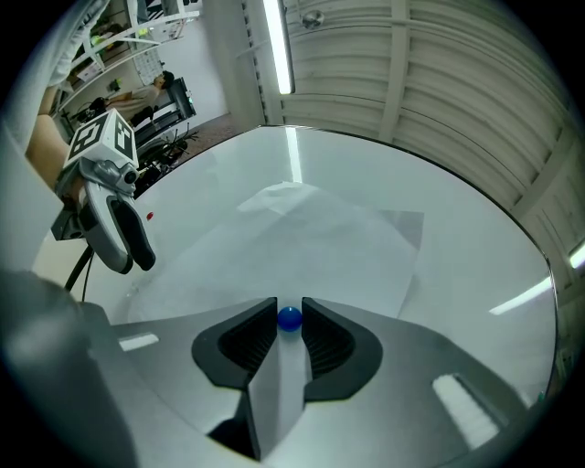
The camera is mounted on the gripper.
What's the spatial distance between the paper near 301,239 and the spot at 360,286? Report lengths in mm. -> 70 mm
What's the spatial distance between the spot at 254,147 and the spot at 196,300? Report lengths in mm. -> 383 mm
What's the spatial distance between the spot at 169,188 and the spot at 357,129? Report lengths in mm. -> 1673 mm
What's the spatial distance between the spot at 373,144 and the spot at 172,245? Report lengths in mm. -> 454 mm
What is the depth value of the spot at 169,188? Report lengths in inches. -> 11.4 in
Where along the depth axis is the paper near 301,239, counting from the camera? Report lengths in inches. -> 5.4 in
